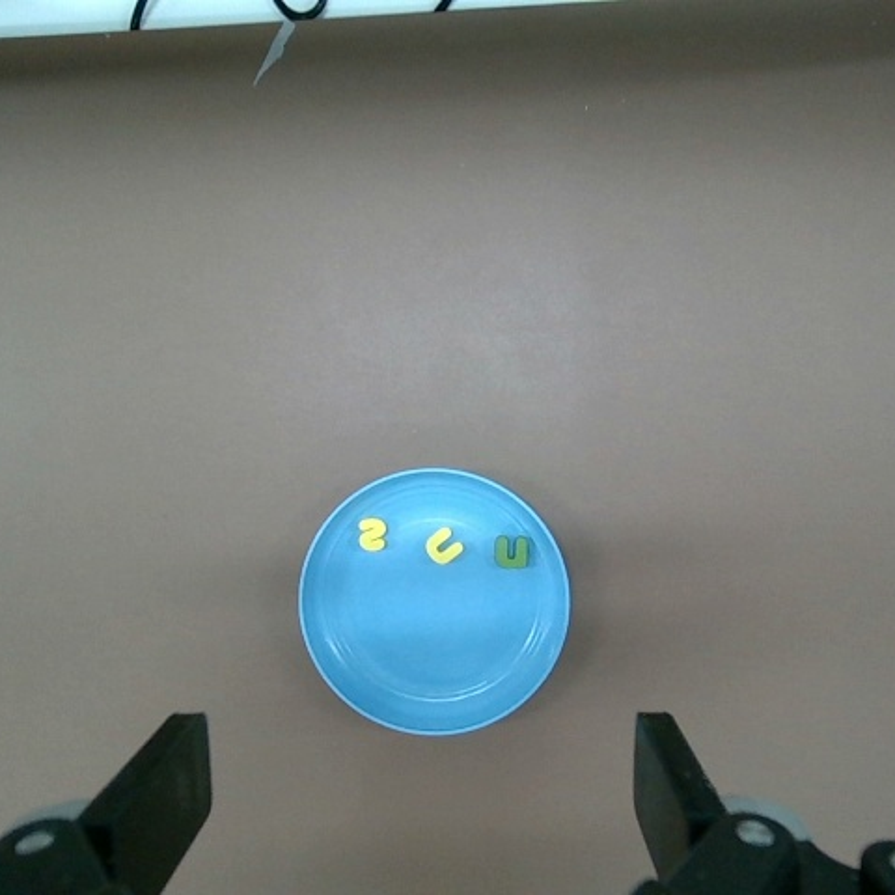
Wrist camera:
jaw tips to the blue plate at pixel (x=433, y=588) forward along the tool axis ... 37.8 centimetres
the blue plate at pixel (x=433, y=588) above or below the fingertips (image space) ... above
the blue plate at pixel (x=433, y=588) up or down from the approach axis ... down
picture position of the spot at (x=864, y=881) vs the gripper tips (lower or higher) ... lower
